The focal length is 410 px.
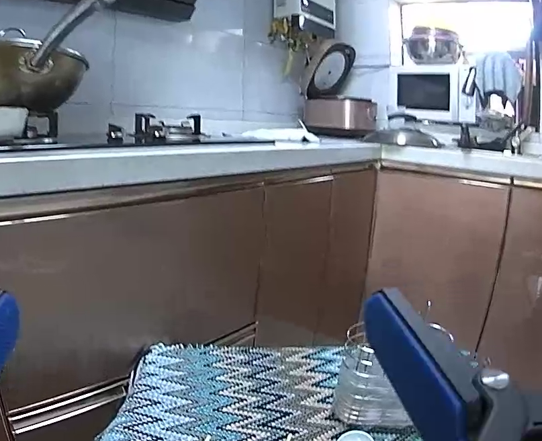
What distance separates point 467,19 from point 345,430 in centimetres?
175.1

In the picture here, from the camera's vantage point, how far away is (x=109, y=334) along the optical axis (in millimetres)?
595

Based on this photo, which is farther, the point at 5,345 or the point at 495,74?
the point at 495,74

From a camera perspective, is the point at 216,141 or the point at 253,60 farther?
the point at 253,60

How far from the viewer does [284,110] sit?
5.803 ft

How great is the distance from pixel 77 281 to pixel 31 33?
73.9 centimetres

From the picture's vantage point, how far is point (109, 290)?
58.1 cm

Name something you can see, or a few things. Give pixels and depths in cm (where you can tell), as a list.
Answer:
- clear utensil holder [364,383]
- zigzag-patterned cloth [199,396]: 56.2 cm

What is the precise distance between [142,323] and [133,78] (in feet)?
2.643

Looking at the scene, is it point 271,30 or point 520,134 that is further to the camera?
point 271,30

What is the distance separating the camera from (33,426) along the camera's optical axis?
0.500 metres

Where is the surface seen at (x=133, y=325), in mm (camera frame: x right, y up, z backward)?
(-217, -174, -630)

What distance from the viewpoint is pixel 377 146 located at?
1252 mm

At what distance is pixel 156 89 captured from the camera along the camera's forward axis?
1217 millimetres

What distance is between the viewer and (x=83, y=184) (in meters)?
0.505

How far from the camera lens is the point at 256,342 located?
0.931 m

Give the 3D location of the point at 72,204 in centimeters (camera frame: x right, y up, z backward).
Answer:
(-26.1, 1.8, -50.2)

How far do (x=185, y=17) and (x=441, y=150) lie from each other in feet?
2.963
